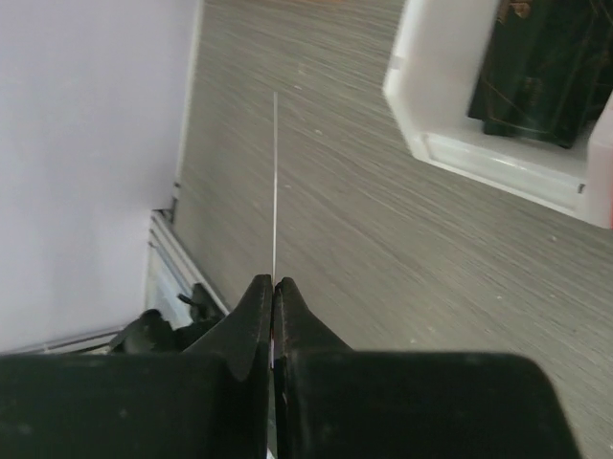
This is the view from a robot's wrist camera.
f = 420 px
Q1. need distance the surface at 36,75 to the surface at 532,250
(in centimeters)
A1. 63.2 centimeters

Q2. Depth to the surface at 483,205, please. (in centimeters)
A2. 28.6 centimeters

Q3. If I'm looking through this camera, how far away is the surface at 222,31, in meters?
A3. 0.521 meters

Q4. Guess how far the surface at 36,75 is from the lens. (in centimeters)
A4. 55.2 centimeters

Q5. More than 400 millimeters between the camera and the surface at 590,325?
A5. no

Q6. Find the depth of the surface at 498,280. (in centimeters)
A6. 28.3 centimeters

